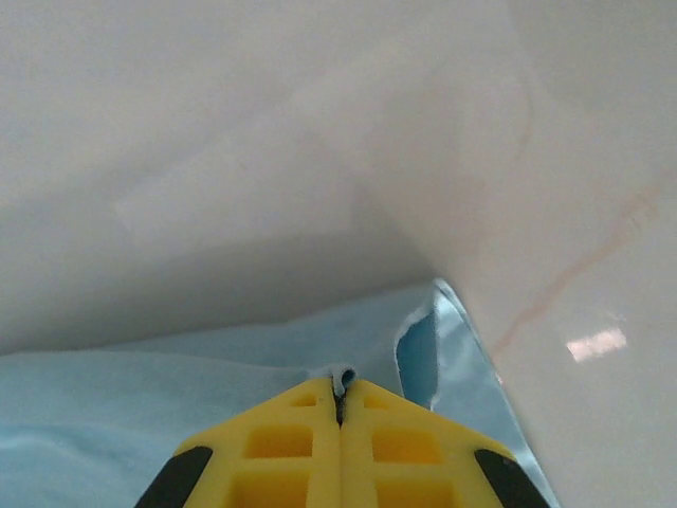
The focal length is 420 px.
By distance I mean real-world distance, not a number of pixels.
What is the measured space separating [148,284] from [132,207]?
0.116ft

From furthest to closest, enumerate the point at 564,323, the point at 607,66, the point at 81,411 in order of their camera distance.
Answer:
the point at 81,411
the point at 564,323
the point at 607,66

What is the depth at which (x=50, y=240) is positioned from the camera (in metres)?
0.192

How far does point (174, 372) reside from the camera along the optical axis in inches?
7.06

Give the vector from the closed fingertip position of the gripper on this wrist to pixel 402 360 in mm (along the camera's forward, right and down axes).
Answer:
(71, 25, 9)

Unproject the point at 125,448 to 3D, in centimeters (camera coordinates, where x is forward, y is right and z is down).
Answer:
(19.7, -10.1, 9.3)

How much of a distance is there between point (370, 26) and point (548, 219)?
0.092 m

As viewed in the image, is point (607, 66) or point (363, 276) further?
point (363, 276)

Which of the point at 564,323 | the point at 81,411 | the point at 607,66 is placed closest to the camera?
the point at 607,66

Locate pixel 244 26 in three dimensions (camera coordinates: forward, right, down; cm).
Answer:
(14.8, -3.3, -8.2)

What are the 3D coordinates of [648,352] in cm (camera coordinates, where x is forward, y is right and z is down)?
(15.6, 11.9, 3.8)

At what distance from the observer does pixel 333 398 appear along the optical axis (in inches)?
3.21

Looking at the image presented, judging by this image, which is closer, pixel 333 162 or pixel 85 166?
pixel 333 162

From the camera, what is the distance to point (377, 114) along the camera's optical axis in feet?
0.489

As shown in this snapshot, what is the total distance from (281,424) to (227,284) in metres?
0.118

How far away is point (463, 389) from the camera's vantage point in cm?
17.3

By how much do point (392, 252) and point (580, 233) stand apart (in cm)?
6.7

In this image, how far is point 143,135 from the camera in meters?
0.168

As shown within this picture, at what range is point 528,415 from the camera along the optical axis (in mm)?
174

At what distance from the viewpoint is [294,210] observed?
16.6cm

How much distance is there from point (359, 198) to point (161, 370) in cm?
11.3

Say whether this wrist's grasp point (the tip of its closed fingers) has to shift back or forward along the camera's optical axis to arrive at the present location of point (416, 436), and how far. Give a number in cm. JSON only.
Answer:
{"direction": "back", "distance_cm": 2.4}

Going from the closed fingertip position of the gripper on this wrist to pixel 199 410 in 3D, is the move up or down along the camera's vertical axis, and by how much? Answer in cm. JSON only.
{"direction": "down", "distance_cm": 3.4}

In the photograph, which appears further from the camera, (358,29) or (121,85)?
(121,85)

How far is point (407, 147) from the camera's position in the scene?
0.151 metres

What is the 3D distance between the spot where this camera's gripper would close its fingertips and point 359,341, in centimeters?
7.0

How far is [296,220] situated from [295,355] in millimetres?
55
